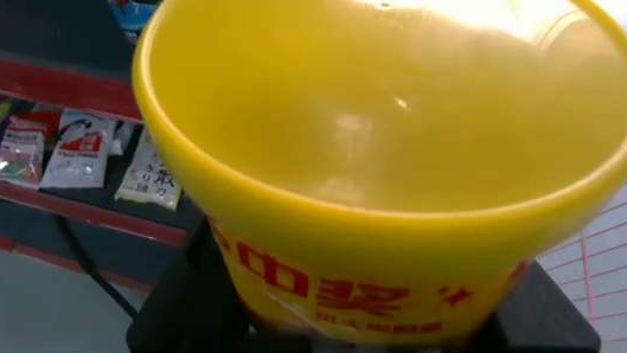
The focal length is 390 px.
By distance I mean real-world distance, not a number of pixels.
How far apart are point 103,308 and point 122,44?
1006 millimetres

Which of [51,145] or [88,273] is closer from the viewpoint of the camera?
[51,145]

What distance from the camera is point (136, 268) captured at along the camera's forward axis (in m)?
1.12

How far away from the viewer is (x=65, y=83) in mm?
384

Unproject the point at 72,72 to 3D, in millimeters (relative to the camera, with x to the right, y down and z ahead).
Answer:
(-237, -102, 376)

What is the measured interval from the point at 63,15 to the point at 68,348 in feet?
3.42

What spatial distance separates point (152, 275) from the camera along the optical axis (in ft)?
3.61

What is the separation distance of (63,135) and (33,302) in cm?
65.7

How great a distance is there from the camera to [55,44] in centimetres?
39.2

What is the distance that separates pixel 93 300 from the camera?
1151 millimetres

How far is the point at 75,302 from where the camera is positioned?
115.0 cm

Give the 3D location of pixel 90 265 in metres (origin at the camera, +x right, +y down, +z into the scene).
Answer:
(-0.649, 0.261, 1.129)

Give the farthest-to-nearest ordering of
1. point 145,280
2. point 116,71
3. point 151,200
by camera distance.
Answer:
point 145,280 → point 151,200 → point 116,71

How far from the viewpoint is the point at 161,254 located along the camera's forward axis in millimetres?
1128

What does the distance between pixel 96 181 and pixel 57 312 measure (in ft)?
2.02

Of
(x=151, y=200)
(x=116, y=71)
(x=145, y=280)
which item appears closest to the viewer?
(x=116, y=71)

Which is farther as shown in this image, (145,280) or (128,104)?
(145,280)

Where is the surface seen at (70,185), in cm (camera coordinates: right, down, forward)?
(-49.4, 1.8, 78.3)

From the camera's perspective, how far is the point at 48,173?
0.80 m

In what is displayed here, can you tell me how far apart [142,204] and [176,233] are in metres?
0.09

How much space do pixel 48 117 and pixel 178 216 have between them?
383 mm

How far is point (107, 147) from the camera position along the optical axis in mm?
800

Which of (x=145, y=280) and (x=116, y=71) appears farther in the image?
(x=145, y=280)
